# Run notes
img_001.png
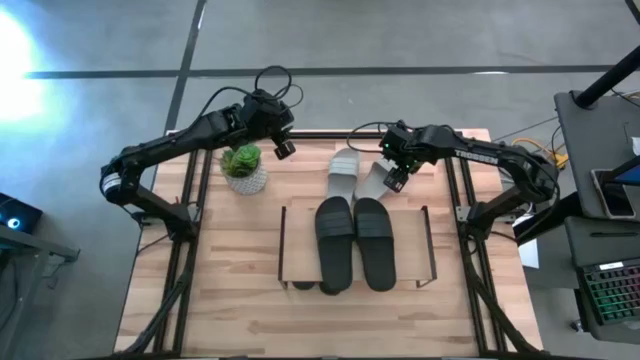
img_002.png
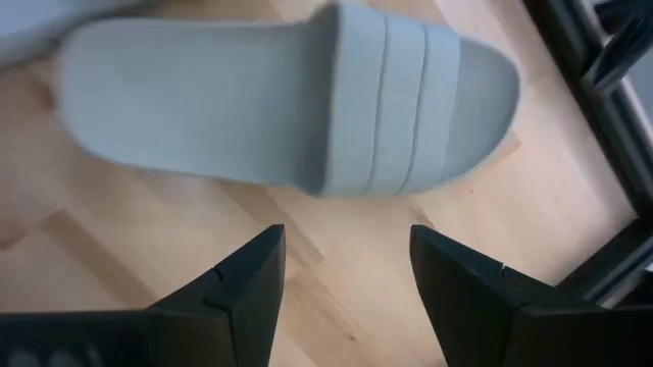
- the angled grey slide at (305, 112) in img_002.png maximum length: 26.1 cm
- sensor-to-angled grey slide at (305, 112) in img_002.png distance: 18.8 cm
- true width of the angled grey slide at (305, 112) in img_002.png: 9.1 cm
